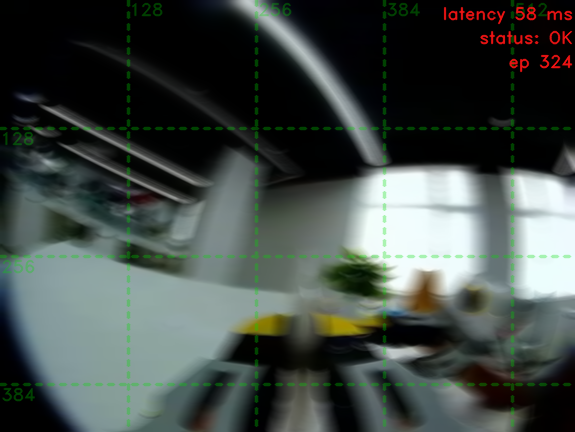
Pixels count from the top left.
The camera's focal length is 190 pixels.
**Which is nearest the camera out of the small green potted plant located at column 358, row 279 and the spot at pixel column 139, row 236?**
small green potted plant located at column 358, row 279

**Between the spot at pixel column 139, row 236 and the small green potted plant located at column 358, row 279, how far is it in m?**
2.99

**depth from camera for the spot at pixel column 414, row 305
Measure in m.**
1.00

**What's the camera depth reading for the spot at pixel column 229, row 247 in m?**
2.69

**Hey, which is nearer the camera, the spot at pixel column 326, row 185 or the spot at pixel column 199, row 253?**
spot at pixel column 199, row 253

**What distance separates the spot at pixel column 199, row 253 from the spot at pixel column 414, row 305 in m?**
2.49

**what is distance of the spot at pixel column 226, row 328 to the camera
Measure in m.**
0.40

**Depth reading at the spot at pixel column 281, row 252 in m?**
3.09

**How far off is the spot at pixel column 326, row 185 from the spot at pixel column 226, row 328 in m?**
2.83

